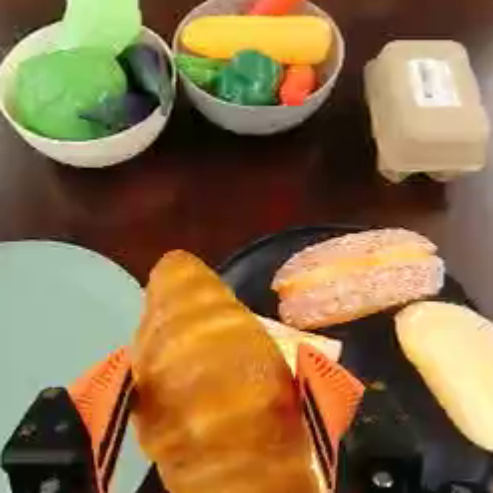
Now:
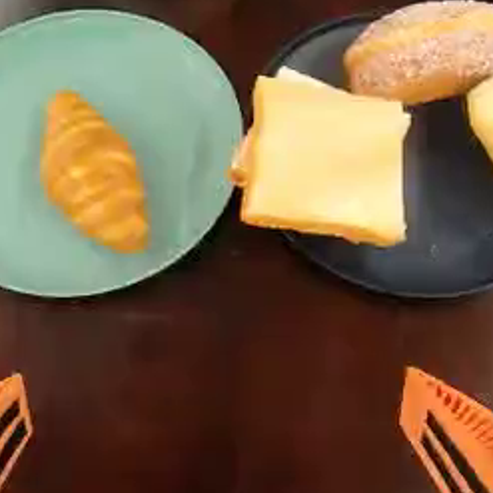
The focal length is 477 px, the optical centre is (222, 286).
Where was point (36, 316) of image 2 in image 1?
out of view
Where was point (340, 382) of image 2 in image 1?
out of view
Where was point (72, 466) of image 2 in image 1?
out of view
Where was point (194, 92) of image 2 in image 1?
[125, 325]
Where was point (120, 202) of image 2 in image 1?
hidden
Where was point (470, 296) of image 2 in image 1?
out of view
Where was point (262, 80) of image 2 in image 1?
hidden
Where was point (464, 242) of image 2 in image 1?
hidden
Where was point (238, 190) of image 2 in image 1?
hidden
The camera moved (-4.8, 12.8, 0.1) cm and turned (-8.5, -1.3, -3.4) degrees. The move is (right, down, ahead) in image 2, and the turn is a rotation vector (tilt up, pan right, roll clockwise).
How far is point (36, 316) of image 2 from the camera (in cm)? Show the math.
In image 1: out of view, so can't triangulate
Depth by eye ≈ 34.5 cm
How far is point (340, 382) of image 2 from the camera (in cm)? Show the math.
In image 1: out of view, so can't triangulate
Depth by eye ≈ 32.8 cm
